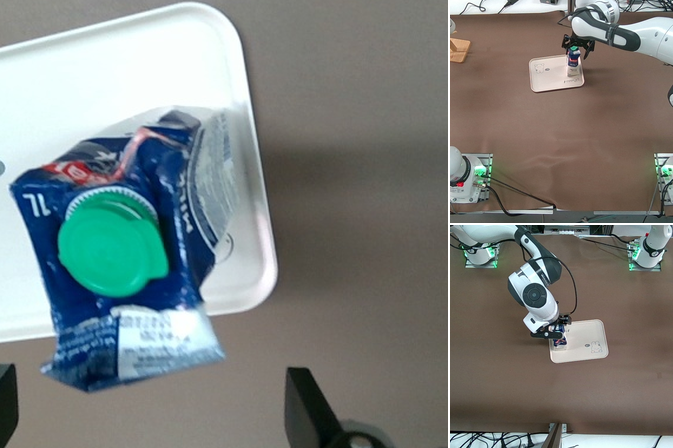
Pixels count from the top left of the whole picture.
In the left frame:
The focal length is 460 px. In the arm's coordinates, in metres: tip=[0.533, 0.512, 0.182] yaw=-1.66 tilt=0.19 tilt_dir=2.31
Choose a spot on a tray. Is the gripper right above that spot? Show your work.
Tray: pixel (42, 95)
Spot straight below the gripper: (200, 230)
Error right in the image: about -0.110 m
Error up in the image: about 0.100 m
Image right, in the arm's axes = (cos(yaw), sin(yaw)) = (cos(-1.66), sin(-1.66)) = (-0.089, -0.996)
Image up, in the arm's axes = (-sin(yaw), cos(yaw)) = (0.996, -0.089)
Move = error right * image right + error up * image up = -0.110 * (-0.089, -0.996) + 0.100 * (0.996, -0.089) = (0.109, 0.101) m
Target = tip + move = (0.533, 0.512) + (0.109, 0.101) = (0.642, 0.613) m
Distance to move = sqrt(0.109^2 + 0.101^2) = 0.149 m
Lined up (within 0.02 m)? 0.149 >= 0.02, so no
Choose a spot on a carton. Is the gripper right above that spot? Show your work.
Carton: pixel (119, 257)
Spot straight below the gripper: (200, 230)
Error right in the image: about -0.010 m
Error up in the image: about 0.047 m, ignoring height (the point only appears below the landing spot because of the viewpoint)
Image right, in the arm's axes = (cos(yaw), sin(yaw)) = (cos(-1.66), sin(-1.66)) = (-0.089, -0.996)
Image up, in the arm's axes = (-sin(yaw), cos(yaw)) = (0.996, -0.089)
Move = error right * image right + error up * image up = -0.010 * (-0.089, -0.996) + 0.047 * (0.996, -0.089) = (0.048, 0.006) m
Target = tip + move = (0.533, 0.512) + (0.048, 0.006) = (0.581, 0.518) m
Distance to move = sqrt(0.048^2 + 0.006^2) = 0.048 m
Lined up (within 0.02 m)? 0.048 >= 0.02, so no
